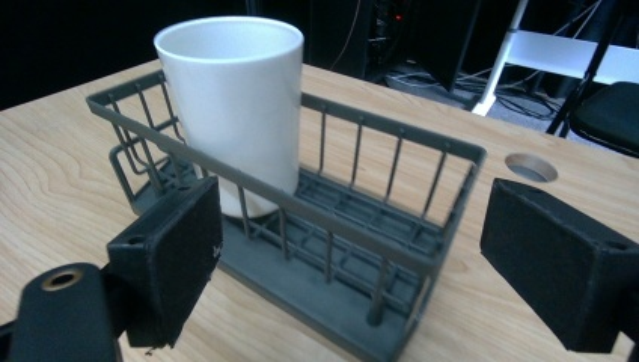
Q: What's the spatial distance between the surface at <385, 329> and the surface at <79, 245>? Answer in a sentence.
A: The distance is about 23.1 centimetres.
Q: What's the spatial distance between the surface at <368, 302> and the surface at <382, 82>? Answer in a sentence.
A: The distance is about 188.1 centimetres.
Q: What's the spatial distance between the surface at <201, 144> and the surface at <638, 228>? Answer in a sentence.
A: The distance is about 35.4 centimetres.
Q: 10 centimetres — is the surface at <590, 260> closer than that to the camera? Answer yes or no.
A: yes
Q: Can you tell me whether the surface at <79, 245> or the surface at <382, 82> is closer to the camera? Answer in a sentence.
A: It looks like the surface at <79, 245> is nearer.
